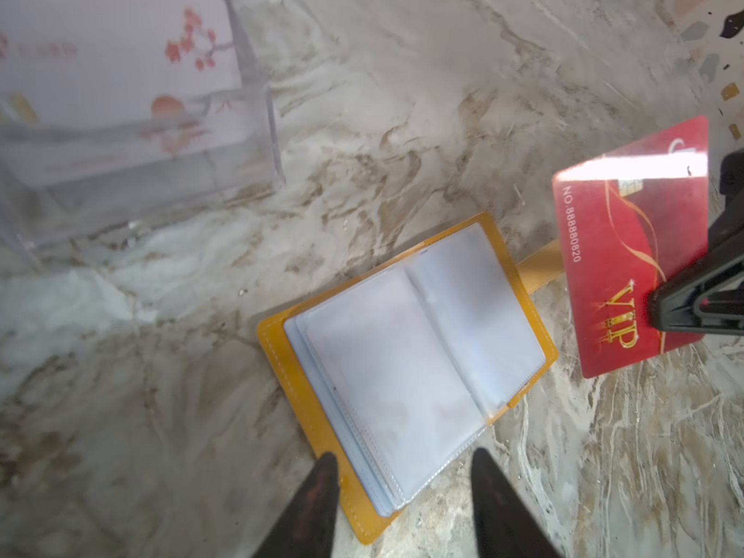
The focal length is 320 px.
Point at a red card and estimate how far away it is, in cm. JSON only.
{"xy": [632, 198], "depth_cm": 11.2}
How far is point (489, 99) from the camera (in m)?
0.262
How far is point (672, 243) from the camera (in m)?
0.118
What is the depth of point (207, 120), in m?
0.136
